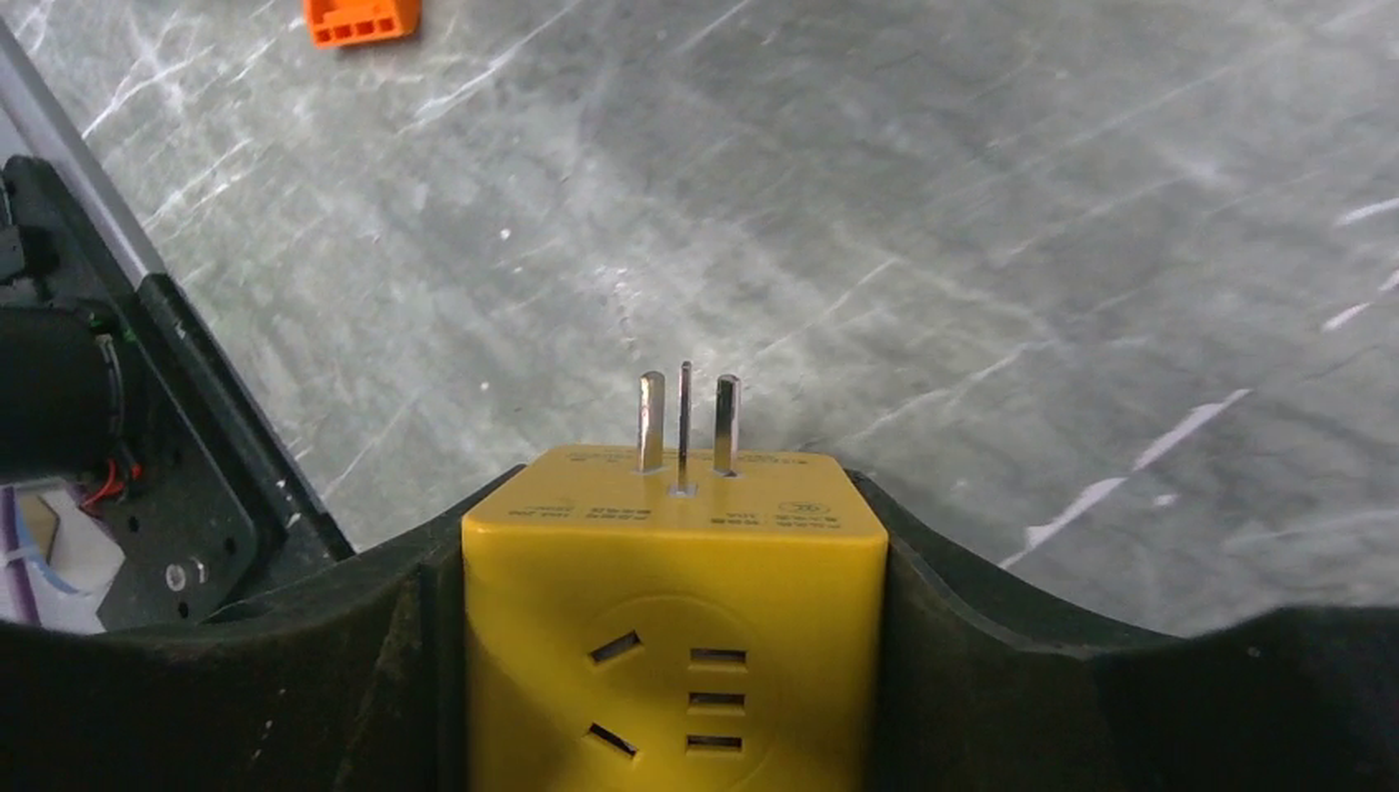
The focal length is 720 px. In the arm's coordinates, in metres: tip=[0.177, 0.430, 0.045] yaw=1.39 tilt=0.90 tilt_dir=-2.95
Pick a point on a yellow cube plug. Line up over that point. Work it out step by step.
Yellow cube plug: pixel (668, 627)
Where the gripper would land: (746, 461)
Offset right in the picture ≈ 0.024 m (measured parallel to the ground, though from here the point appears left of the landing spot)
Offset up in the picture ≈ -0.009 m
Picture right, in the arm's axes = (cos(yaw), sin(yaw)) = (cos(1.39), sin(1.39)) = (0.180, 0.984)
Picture up, in the arm's axes = (-sin(yaw), cos(yaw)) = (-0.984, 0.180)
Move = offset right · picture right + offset up · picture up = 0.024 · (0.180, 0.984) + (-0.009) · (-0.984, 0.180) = (0.013, 0.022) m
Target = tip + move = (0.177, 0.430) + (0.013, 0.022) = (0.190, 0.452) m
Length of the move = √(0.013² + 0.022²) = 0.026 m
Lined up before moving (within 0.02 m)? 0.026 ≥ 0.02, so no
